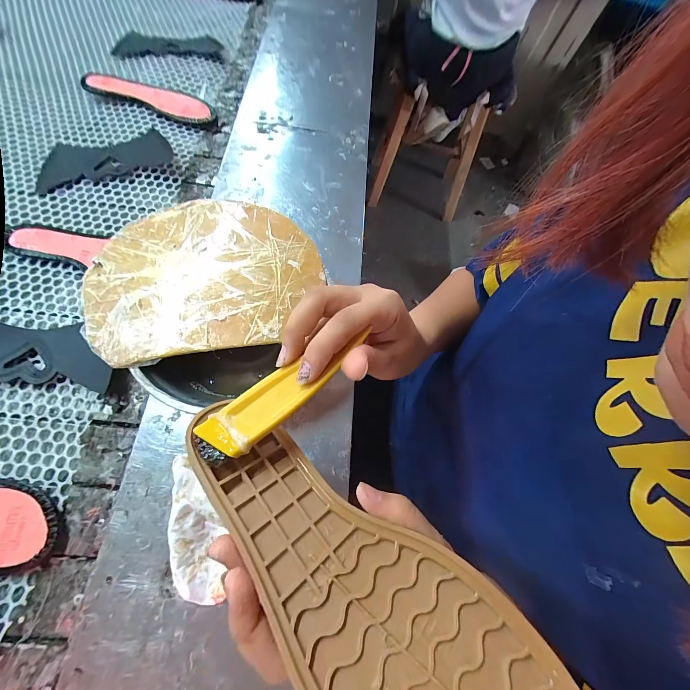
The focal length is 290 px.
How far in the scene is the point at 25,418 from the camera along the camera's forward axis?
1.097ft

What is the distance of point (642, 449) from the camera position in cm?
16.1

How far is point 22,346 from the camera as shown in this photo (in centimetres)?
35.8

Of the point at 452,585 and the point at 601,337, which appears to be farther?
the point at 601,337

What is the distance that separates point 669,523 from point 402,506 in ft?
0.447

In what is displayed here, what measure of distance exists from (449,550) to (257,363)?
267 mm

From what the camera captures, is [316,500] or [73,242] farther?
[73,242]

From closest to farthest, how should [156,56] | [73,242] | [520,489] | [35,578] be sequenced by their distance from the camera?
[520,489] → [35,578] → [73,242] → [156,56]

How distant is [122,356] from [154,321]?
4.3 cm

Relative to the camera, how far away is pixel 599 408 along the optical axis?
18.2cm

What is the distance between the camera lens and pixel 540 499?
0.207 meters

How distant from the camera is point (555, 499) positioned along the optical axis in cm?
19.9

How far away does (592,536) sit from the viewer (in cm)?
18.0

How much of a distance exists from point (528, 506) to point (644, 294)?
0.517ft

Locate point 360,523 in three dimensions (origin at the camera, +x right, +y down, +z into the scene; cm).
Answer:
(0.9, 10.0, 16.5)

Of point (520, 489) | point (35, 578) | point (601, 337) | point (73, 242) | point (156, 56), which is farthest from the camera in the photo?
point (156, 56)

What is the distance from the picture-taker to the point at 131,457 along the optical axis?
1.024 ft

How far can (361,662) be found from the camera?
0.127m

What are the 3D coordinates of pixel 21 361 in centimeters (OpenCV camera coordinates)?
(-38.7, 2.0, 35.2)

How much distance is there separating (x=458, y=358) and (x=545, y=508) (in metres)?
0.136

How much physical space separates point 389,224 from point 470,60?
2.089 ft

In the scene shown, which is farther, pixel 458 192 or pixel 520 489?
pixel 458 192

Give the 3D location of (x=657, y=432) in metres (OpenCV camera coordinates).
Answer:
(0.165, 0.046, 0.155)
